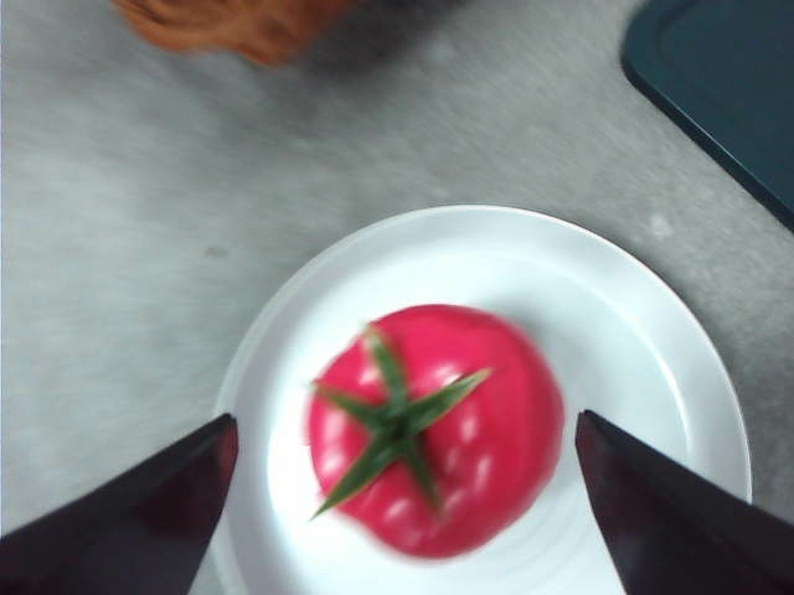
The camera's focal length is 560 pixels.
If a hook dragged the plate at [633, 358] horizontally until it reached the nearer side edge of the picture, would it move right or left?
Right

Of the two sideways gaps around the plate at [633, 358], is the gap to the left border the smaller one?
No

